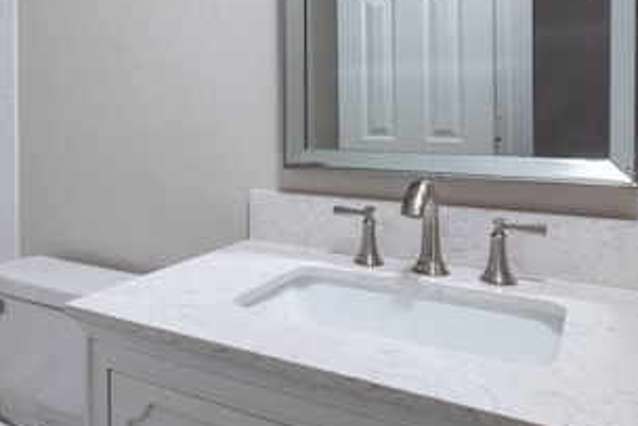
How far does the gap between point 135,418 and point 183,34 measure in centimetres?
81

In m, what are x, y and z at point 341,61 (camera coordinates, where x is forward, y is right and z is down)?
(1.15, 0.04, -0.30)

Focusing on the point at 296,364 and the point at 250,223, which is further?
the point at 250,223

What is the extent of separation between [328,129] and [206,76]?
301 millimetres

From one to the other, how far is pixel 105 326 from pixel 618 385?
22.7 inches

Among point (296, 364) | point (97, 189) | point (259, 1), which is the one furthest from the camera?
point (97, 189)

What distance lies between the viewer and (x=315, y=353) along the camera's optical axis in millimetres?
694

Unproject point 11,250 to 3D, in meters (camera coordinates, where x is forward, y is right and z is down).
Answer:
(1.53, -0.86, 0.11)

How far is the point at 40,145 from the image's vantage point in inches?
57.3

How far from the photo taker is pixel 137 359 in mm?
788

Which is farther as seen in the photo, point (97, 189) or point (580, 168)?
point (97, 189)

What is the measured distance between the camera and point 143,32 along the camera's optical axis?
129 cm

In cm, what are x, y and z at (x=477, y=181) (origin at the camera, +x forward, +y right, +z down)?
(110, 26, -6)

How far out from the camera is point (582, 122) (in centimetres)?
101

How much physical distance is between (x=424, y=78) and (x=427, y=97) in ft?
0.11

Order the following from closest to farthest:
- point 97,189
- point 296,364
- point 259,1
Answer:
point 296,364 < point 259,1 < point 97,189

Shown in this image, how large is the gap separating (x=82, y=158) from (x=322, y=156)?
0.65 m

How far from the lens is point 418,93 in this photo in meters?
1.11

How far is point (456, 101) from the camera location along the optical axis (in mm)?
1087

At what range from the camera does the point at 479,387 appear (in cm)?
64

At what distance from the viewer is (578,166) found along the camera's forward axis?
1.02m

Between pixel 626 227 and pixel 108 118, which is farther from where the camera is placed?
pixel 108 118

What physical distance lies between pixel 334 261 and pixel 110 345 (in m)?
0.44
